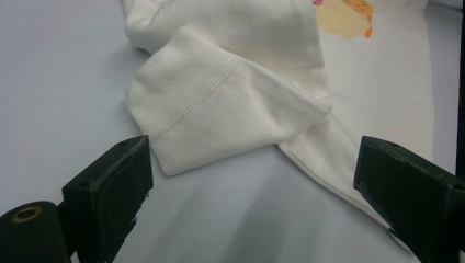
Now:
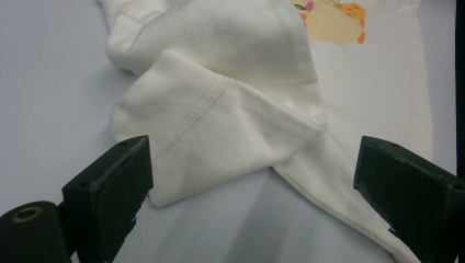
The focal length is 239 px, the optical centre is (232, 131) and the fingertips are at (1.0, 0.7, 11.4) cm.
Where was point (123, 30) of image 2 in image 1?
[141, 9]
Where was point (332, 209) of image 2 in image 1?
[334, 187]
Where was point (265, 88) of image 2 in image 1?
[275, 69]
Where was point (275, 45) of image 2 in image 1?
[286, 27]
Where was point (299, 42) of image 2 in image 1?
[309, 24]
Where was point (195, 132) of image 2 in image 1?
[207, 105]
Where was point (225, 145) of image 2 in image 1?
[234, 119]
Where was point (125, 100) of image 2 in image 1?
[142, 73]
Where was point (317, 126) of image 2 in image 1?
[322, 106]
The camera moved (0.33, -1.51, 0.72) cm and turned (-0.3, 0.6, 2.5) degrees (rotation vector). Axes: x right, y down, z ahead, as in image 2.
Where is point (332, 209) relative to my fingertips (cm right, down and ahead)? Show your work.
Same point in image 1: (334, 187)
Lens distortion: small
Without the rotation = (334, 187) rotated by (0.3, -0.6, -2.5) degrees = (333, 181)
Disparity in y = 181 − 209 = -28 px
Pixels from centre = 181 − 131 = 50 px
Depth = (focal length × move down − pixels from centre × move ahead) ÷ disparity = (239 × (-1.51) − 50 × 0.72) ÷ (-28) = (-360.89 − 36) ÷ (-28) = -396.89 ÷ (-28) = 14.2 cm
Right of the camera = (x − centre x) × depth ÷ focal length = (332 − 232) × 14.2 ÷ 239 = 5.9 cm
Down from the camera = (y − centre y) × depth ÷ focal length = (209 − 131) × 14.2 ÷ 239 = 4.6 cm
Offset = (right, down, depth) − fingertips = (5.9, 4.6, 14.2) − (1.0, 0.7, 11.4) = (4.9, 3.9, 2.8) cm
Between the fingers? no
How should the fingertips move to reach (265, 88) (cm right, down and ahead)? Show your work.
Same point in image 1: (275, 69)
Lens distortion: small
Without the rotation = (275, 69) rotated by (0.3, -0.6, -2.5) degrees = (270, 66)
Disparity in y = 66 − 88 = -22 px
Pixels from centre = 66 − 131 = -65 px
Depth = (focal length × move down − pixels from centre × move ahead) ÷ disparity = (239 × (-1.51) − (-65) × 0.72) ÷ (-22) = (-360.89 − (-46.8)) ÷ (-22) = -314.09 ÷ (-22) = 14.3 cm
Right of the camera = (x − centre x) × depth ÷ focal length = (265 − 232) × 14.3 ÷ 239 = 2.0 cm
Down from the camera = (y − centre y) × depth ÷ focal length = (88 − 131) × 14.3 ÷ 239 = -2.6 cm
Offset = (right, down, depth) − fingertips = (2.0, -2.6, 14.3) − (1.0, 0.7, 11.4) = (1.0, -3.3, 2.9) cm
Between the fingers? no
